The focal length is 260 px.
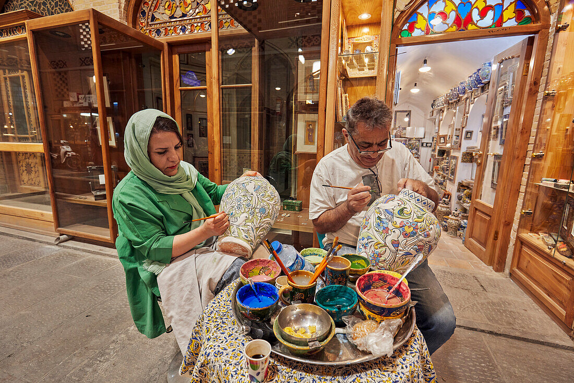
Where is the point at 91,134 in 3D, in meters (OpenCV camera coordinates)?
(-2.63, -0.76, 3.45)

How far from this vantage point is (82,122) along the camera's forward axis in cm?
348

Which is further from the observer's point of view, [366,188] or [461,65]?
[461,65]

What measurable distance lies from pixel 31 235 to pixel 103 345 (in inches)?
127

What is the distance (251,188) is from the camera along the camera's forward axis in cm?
153

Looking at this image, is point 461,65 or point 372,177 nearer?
point 372,177

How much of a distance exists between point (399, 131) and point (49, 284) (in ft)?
35.5

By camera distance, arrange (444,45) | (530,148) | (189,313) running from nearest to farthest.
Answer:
(189,313) → (530,148) → (444,45)

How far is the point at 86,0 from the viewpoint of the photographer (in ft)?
11.8

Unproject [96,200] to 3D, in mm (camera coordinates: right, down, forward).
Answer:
(-2604, 129, 3512)

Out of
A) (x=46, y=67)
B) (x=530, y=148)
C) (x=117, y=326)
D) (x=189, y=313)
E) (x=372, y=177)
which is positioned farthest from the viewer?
(x=46, y=67)

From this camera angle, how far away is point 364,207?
167 cm

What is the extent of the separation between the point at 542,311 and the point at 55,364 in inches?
158

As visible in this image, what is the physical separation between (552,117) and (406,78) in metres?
5.81

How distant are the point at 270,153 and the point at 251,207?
59.9 inches

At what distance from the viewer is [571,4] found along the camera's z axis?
2.32 meters

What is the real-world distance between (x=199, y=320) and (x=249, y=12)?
292 centimetres

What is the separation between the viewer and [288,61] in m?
2.70

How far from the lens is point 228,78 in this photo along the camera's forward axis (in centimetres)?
290

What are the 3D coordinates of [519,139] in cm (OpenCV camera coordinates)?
(256, -57, 282)

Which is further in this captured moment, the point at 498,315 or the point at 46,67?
the point at 46,67

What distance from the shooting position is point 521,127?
2.81 m

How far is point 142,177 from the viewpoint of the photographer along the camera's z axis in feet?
4.73
